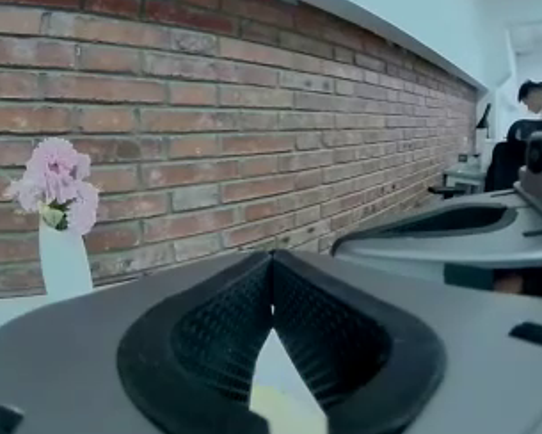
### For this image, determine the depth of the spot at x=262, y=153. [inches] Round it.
About 26 inches.

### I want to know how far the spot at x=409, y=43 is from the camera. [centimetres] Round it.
About 86 centimetres.

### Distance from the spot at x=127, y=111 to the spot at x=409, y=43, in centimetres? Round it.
About 107 centimetres.

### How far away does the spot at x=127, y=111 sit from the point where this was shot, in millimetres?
About 444 millimetres.

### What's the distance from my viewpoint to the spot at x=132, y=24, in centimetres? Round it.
About 39 centimetres.

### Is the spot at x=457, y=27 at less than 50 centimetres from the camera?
No.

